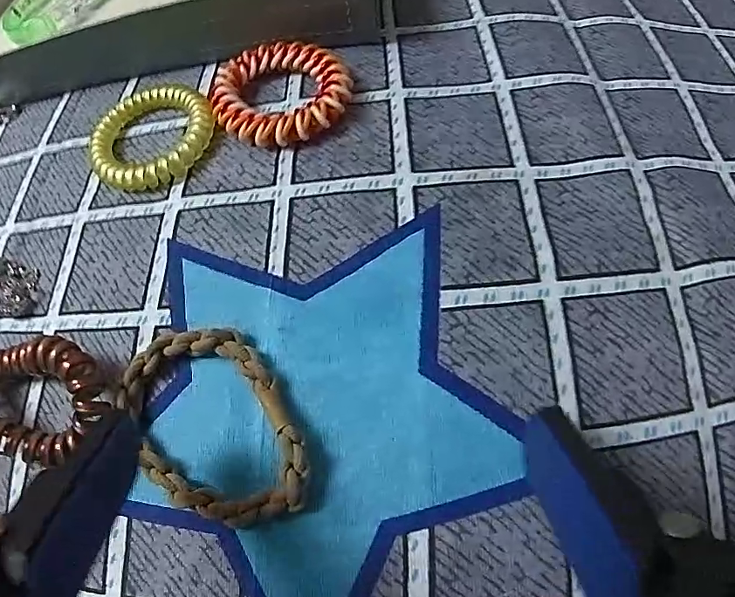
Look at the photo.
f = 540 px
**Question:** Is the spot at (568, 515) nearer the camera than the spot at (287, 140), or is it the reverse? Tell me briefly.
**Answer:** the spot at (568, 515)

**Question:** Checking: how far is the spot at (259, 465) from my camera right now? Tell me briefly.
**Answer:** Looks like 5.2 inches.

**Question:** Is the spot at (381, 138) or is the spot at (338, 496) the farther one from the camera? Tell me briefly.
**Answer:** I think the spot at (381, 138).

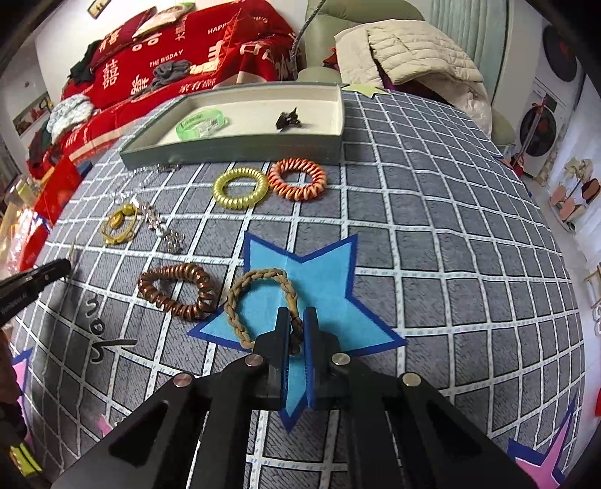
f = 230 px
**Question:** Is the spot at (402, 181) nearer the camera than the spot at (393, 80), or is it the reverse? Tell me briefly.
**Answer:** the spot at (402, 181)

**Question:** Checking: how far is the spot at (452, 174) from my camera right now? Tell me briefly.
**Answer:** Looks like 8.6 inches.

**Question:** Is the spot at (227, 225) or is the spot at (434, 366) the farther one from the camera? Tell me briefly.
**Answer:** I think the spot at (227, 225).

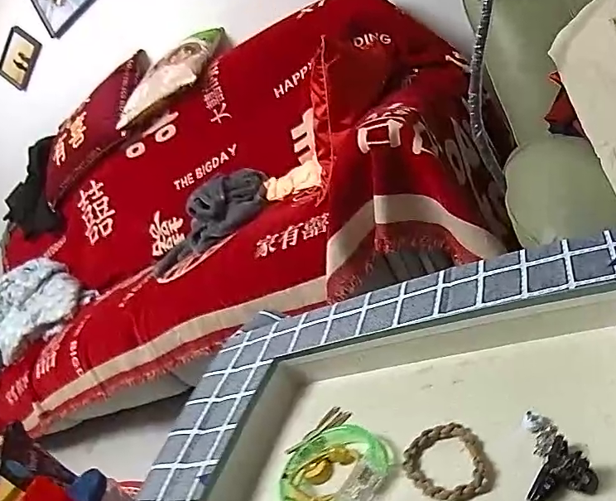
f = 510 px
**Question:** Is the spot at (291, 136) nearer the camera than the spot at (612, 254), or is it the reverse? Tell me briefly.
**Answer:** the spot at (612, 254)

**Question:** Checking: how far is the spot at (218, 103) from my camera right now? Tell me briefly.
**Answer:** Looks like 69.9 inches.

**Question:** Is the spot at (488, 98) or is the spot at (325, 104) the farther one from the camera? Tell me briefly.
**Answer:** I think the spot at (488, 98).

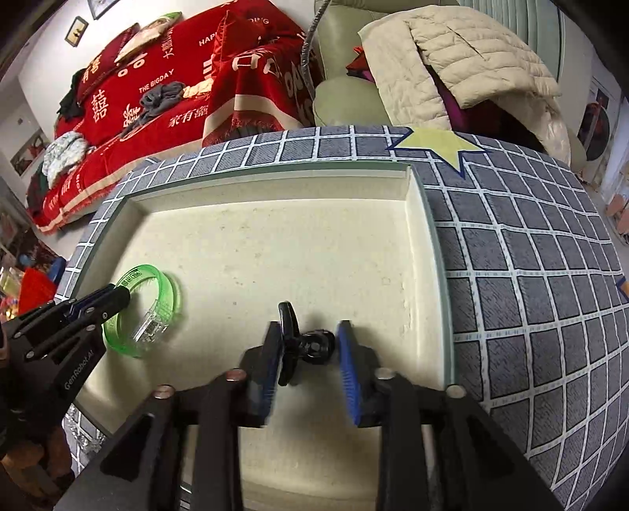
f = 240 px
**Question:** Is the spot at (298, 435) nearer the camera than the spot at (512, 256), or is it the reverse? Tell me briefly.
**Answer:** the spot at (298, 435)

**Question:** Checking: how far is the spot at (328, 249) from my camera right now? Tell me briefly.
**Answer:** Looks like 6.5 inches.

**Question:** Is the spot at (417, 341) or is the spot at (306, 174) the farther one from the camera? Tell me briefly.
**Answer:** I think the spot at (306, 174).

